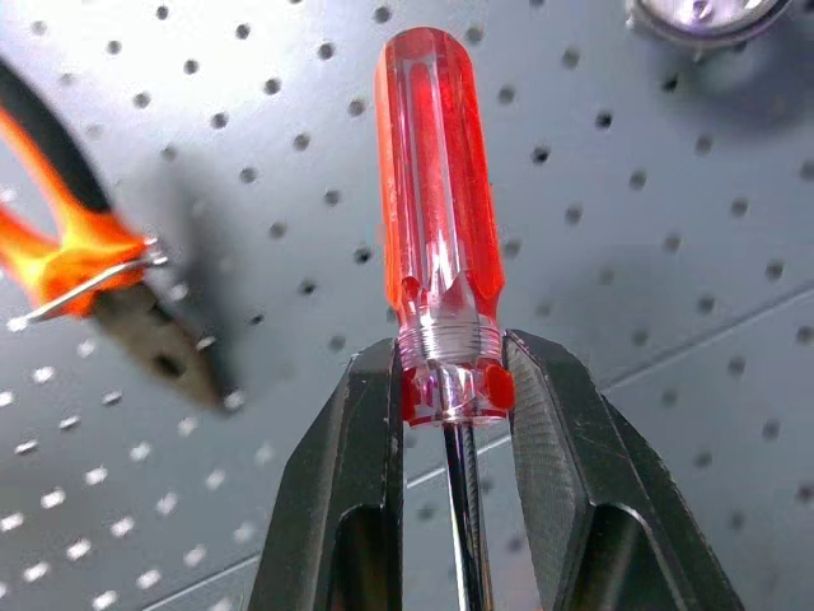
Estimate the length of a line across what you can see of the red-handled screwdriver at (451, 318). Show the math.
Actual size ≈ 1.9 cm
Edges: (400, 323), (494, 314)
Apparent size = √((494 − 400)² + (323 − 314)²) = 94 px
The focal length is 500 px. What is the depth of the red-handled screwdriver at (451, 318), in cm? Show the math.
Depth = focal length × actual size / apparent size = 500 × 1.9 / 94 = 10.1 cm
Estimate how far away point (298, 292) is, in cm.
20.8
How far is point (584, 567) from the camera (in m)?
0.06
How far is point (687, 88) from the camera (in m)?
0.18
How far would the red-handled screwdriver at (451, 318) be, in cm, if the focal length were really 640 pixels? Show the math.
Depth = focal length × actual size / apparent size = 640 × 1.9 / 94 = 12.9 cm
